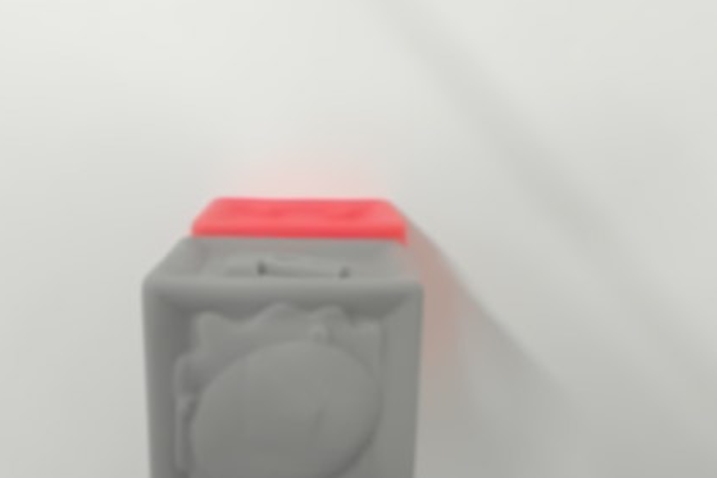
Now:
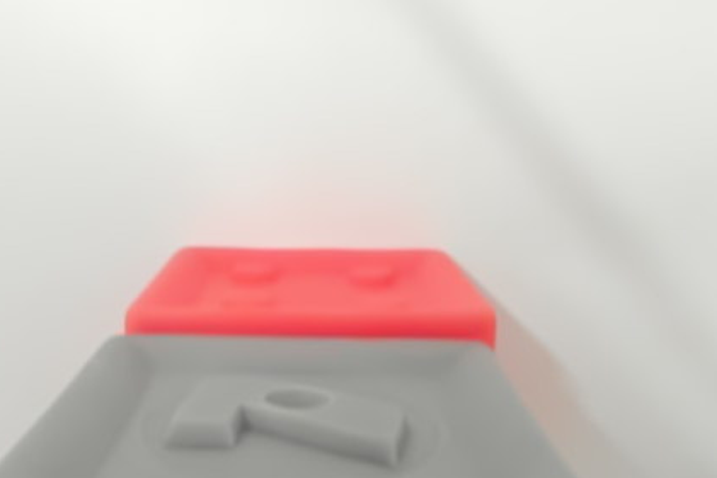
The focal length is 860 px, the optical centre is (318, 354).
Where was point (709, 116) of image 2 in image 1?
[554, 113]
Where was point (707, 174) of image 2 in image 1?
[555, 150]
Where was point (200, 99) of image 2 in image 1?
[228, 101]
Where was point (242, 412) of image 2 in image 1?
[261, 263]
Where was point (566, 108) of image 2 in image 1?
[463, 107]
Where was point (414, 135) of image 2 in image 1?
[366, 125]
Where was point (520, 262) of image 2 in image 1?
[436, 208]
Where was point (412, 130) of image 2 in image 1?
[365, 121]
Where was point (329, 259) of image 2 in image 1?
[311, 204]
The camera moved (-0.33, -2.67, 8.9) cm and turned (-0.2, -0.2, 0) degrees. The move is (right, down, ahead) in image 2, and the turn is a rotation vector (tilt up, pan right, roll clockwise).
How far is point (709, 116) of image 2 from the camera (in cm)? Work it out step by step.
Same point in image 1: (554, 113)
Lens distortion: small
Corrected for the turn = (554, 113) rotated by (0.2, 0.2, 0) degrees = (557, 110)
Shift in x = 557 − 709 = -152 px
Pixels from centre = 557 − 318 = 239 px
Depth = (focal length × move right − pixels from centre × move ahead) ÷ shift = (860 × (-0.33) − 239 × 8.9) ÷ (-152) = (-283.8 − 2127.1) ÷ (-152) = -2410.9 ÷ (-152) = 15.9 cm
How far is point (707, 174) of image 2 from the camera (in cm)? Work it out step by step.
Same point in image 1: (555, 150)
Lens distortion: small
Corrected for the turn = (555, 150) rotated by (0.2, 0.2, 0) degrees = (558, 147)
Shift in x = 558 − 707 = -149 px
Pixels from centre = 558 − 318 = 240 px
Depth = (focal length × move right − pixels from centre × move ahead) ÷ shift = (860 × (-0.33) − 240 × 8.9) ÷ (-149) = (-283.8 − 2136) ÷ (-149) = -2419.8 ÷ (-149) = 16.2 cm
